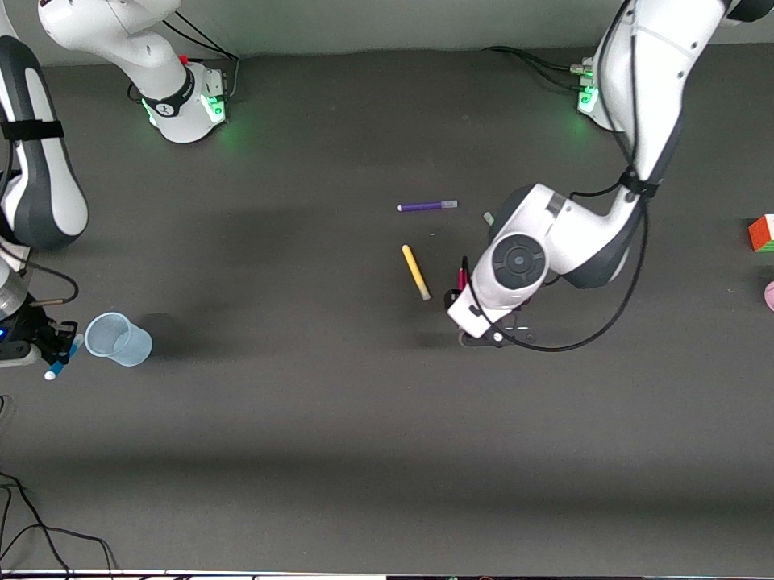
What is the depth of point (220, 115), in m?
1.27
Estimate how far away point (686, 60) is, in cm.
59.5
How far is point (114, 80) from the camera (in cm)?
134.5
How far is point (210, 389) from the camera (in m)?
1.05
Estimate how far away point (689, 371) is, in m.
1.03
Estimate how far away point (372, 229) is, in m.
1.17
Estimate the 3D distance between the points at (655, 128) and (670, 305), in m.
0.56
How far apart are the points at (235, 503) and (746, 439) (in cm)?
96.1
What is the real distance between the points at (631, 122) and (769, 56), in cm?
98.4
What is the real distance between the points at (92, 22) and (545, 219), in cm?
86.0
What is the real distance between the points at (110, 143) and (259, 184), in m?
0.40
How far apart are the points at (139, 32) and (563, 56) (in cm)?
96.9
